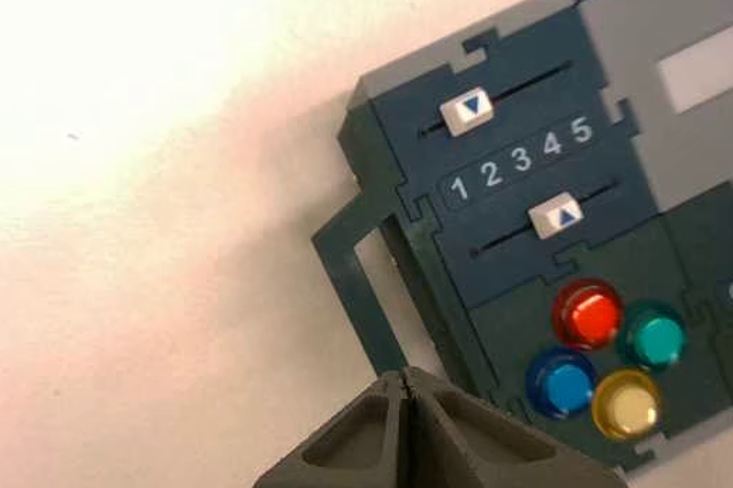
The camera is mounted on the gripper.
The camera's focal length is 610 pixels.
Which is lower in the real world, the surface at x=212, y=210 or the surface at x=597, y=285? the surface at x=212, y=210
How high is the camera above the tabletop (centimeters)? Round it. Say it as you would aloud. thirty-four centimetres
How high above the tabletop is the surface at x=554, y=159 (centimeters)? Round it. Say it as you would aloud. nine centimetres
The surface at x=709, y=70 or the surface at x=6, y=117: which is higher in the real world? the surface at x=709, y=70
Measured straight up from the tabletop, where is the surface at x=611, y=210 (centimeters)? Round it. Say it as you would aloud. nine centimetres
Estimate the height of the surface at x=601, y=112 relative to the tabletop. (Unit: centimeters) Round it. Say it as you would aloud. nine centimetres
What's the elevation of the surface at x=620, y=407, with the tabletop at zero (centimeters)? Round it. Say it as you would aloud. nine centimetres
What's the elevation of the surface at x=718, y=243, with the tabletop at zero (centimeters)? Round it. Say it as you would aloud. nine centimetres
